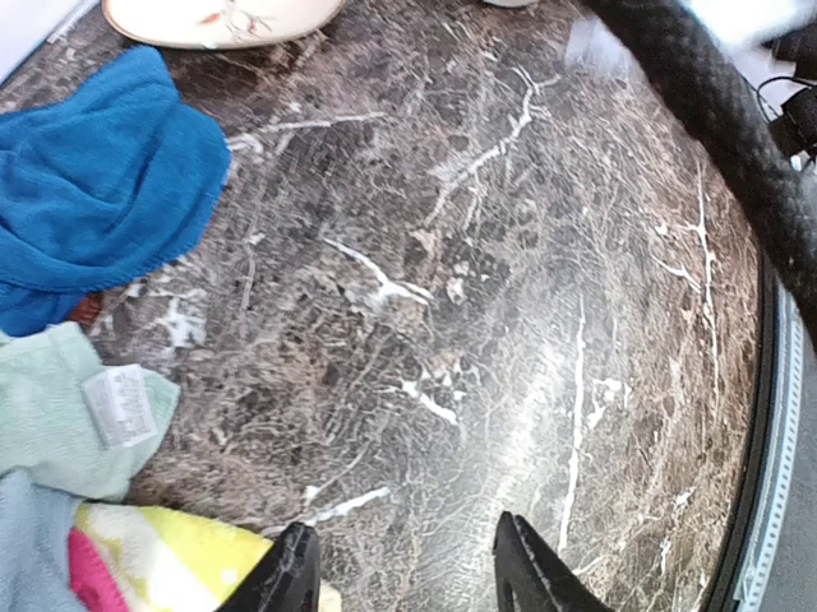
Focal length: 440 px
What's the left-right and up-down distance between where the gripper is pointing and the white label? Left: 109 mm and up: 2 mm
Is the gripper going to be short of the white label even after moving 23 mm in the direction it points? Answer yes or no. Yes
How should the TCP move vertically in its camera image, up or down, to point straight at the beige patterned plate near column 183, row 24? Up
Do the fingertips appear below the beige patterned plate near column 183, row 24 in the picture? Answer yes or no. Yes
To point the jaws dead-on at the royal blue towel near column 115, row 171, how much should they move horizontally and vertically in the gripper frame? Left: 150 mm and up: 75 mm
